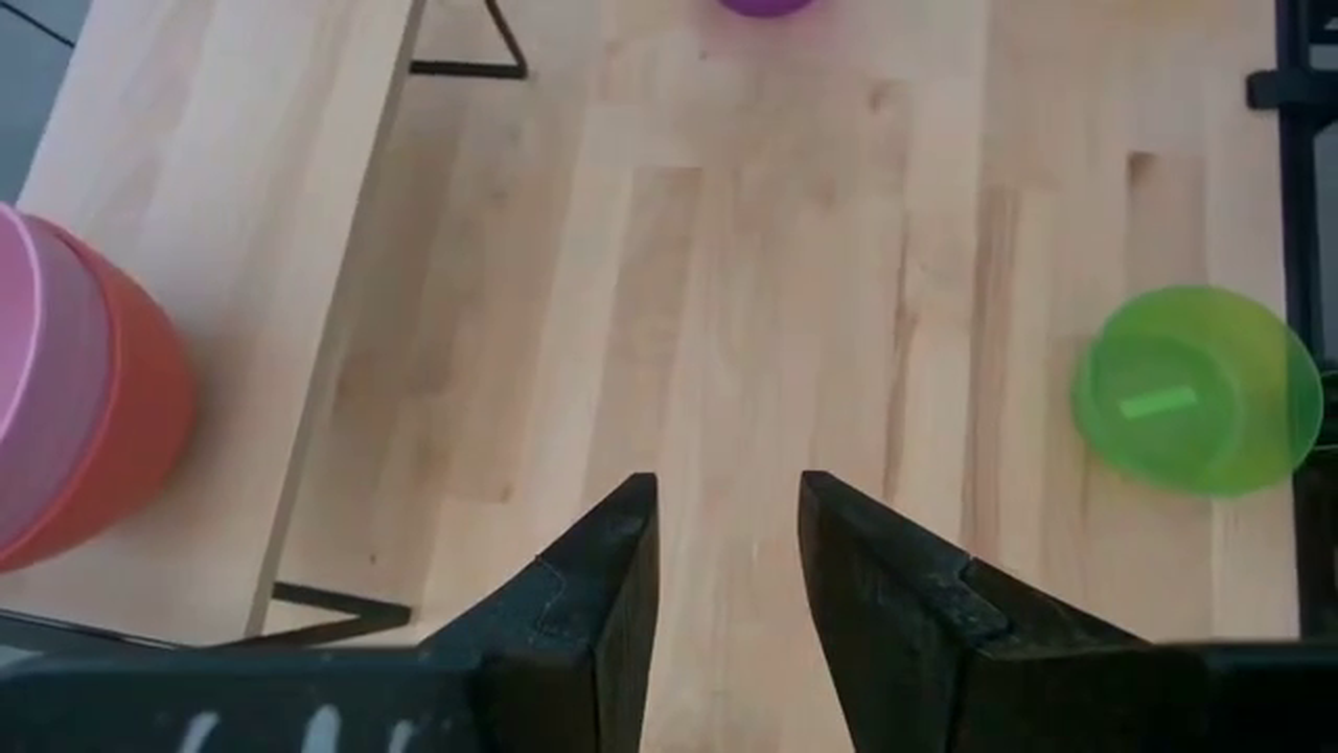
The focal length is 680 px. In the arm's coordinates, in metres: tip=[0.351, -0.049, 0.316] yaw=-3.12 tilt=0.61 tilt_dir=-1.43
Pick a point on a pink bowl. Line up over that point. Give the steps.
Pink bowl: pixel (53, 306)
Spot straight below the gripper: (738, 546)
Offset right in the picture ≈ -0.234 m
Offset up in the picture ≈ 0.076 m
Picture right, in the arm's axes = (cos(yaw), sin(yaw)) = (cos(-3.12), sin(-3.12)) = (-1.000, -0.022)
Picture up, in the arm's axes = (-sin(yaw), cos(yaw)) = (0.022, -1.000)
Move = offset right × picture right + offset up × picture up = -0.234 × (-1.000, -0.022) + 0.076 × (0.022, -1.000) = (0.236, -0.071) m
Target = tip + move = (0.351, -0.049) + (0.236, -0.071) = (0.587, -0.120) m
Length of the move = √(0.236² + (-0.071)²) = 0.246 m
Lined up before the move (within 0.02 m)? 0.246 ≥ 0.02, so no
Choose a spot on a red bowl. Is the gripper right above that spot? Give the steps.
Red bowl: pixel (136, 446)
Spot straight below the gripper: (738, 546)
Offset right in the picture ≈ -0.232 m
Offset up in the picture ≈ 0.034 m
Picture right, in the arm's axes = (cos(yaw), sin(yaw)) = (cos(-3.12), sin(-3.12)) = (-1.000, -0.022)
Picture up, in the arm's axes = (-sin(yaw), cos(yaw)) = (0.022, -1.000)
Move = offset right × picture right + offset up × picture up = -0.232 × (-1.000, -0.022) + 0.034 × (0.022, -1.000) = (0.233, -0.029) m
Target = tip + move = (0.351, -0.049) + (0.233, -0.029) = (0.584, -0.078) m
Length of the move = √(0.233² + (-0.029)²) = 0.235 m
Lined up (within 0.02 m)? 0.235 ≥ 0.02, so no
